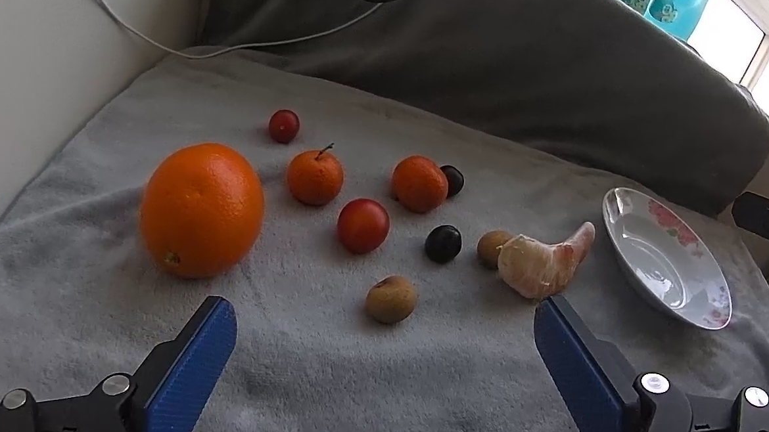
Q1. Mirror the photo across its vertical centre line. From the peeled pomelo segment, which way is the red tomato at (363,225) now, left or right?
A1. right

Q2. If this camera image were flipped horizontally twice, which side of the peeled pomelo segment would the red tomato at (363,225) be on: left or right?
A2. left

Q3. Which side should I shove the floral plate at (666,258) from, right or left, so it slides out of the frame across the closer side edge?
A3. left

